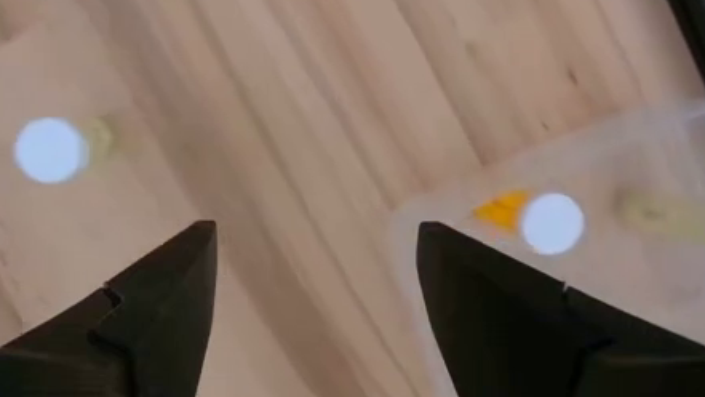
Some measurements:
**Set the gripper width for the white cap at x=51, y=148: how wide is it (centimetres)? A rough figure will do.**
Around 3 centimetres

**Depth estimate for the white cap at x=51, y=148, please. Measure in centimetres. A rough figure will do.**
Around 21 centimetres

